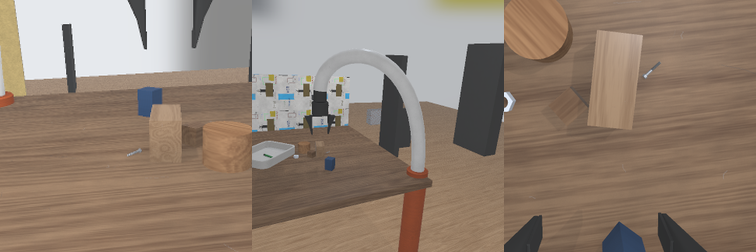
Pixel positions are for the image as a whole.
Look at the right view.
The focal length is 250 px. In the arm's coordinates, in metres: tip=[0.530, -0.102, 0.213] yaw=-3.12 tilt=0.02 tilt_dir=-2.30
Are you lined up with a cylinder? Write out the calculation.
Cylinder: at (537, 27)
Spot straight below the gripper: (598, 156)
Gap right in the image ≈ -0.050 m
Gap up in the image ≈ 0.124 m
Image right, in the arm's axes = (cos(yaw), sin(yaw)) = (cos(-3.12), sin(-3.12)) = (-1.000, -0.022)
Image up, in the arm's axes = (-sin(yaw), cos(yaw)) = (0.022, -1.000)
Move = gap right · image right + gap up · image up = -0.050 · (-1.000, -0.022) + 0.124 · (0.022, -1.000) = (0.053, -0.123) m
Goal = tip + move = (0.530, -0.102) + (0.053, -0.123) = (0.583, -0.225) m
Distance to move = √(0.053² + (-0.123)²) = 0.134 m
Lined up (within 0.02 m)? 0.134 ≥ 0.02, so no
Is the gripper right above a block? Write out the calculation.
Block: at (614, 79)
Spot straight below the gripper: (598, 156)
Gap right in the image ≈ 0.014 m
Gap up in the image ≈ 0.081 m
Image right, in the arm's axes = (cos(yaw), sin(yaw)) = (cos(-3.12), sin(-3.12)) = (-1.000, -0.022)
Image up, in the arm's axes = (-sin(yaw), cos(yaw)) = (0.022, -1.000)
Move = gap right · image right + gap up · image up = 0.014 · (-1.000, -0.022) + 0.081 · (0.022, -1.000) = (-0.012, -0.081) m
Goal = tip + move = (0.530, -0.102) + (-0.012, -0.081) = (0.518, -0.183) m
Distance to move = √((-0.012)² + (-0.081)²) = 0.082 m
Lined up (within 0.02 m)? 0.082 ≥ 0.02, so no
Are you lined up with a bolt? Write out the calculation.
Bolt: at (651, 70)
Spot straight below the gripper: (598, 156)
Gap right in the image ≈ 0.055 m
Gap up in the image ≈ 0.091 m
Image right, in the arm's axes = (cos(yaw), sin(yaw)) = (cos(-3.12), sin(-3.12)) = (-1.000, -0.022)
Image up, in the arm's axes = (-sin(yaw), cos(yaw)) = (0.022, -1.000)
Move = gap right · image right + gap up · image up = 0.055 · (-1.000, -0.022) + 0.091 · (0.022, -1.000) = (-0.053, -0.092) m
Goal = tip + move = (0.530, -0.102) + (-0.053, -0.092) = (0.477, -0.194) m
Distance to move = √((-0.053)² + (-0.092)²) = 0.106 m
Lined up (within 0.02 m)? 0.106 ≥ 0.02, so no
